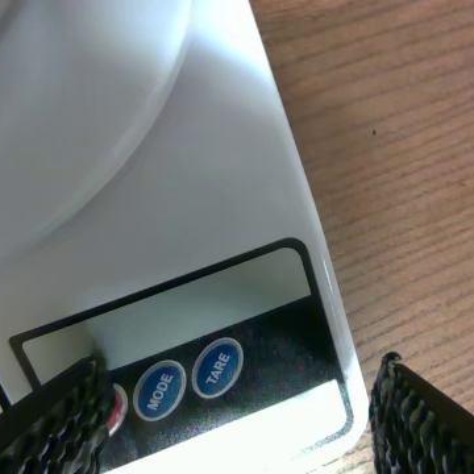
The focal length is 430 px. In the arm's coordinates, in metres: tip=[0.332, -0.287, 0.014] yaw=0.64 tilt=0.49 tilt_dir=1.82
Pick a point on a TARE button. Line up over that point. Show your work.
TARE button: at (219, 364)
Where the gripper would land: (235, 379)
Error right in the image ≈ -0.003 m
Error up in the image ≈ 0.004 m
Image right, in the arm's axes = (cos(yaw), sin(yaw)) = (cos(0.64), sin(0.64)) = (0.802, 0.597)
Image up, in the arm's axes = (-sin(yaw), cos(yaw)) = (-0.597, 0.802)
Move = error right × image right + error up × image up = -0.003 × (0.802, 0.597) + 0.004 × (-0.597, 0.802) = (-0.005, 0.001) m
Goal = tip + move = (0.332, -0.287) + (-0.005, 0.001) = (0.327, -0.286) m
Length of the move = √((-0.005)² + 0.001²) = 0.005 m
Lined up before the move (within 0.02 m)? 0.005 < 0.02, so yes
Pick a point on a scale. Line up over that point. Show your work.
Scale: at (102, 224)
Where the gripper would land: (235, 379)
Error right in the image ≈ -0.030 m
Error up in the image ≈ 0.036 m
Image right, in the arm's axes = (cos(yaw), sin(yaw)) = (cos(0.64), sin(0.64)) = (0.802, 0.597)
Image up, in the arm's axes = (-sin(yaw), cos(yaw)) = (-0.597, 0.802)
Move = error right × image right + error up × image up = -0.030 × (0.802, 0.597) + 0.036 × (-0.597, 0.802) = (-0.046, 0.011) m
Goal = tip + move = (0.332, -0.287) + (-0.046, 0.011) = (0.286, -0.276) m
Length of the move = √((-0.046)² + 0.011²) = 0.047 m
Lined up before the move (within 0.02 m)? 0.047 ≥ 0.02, so no
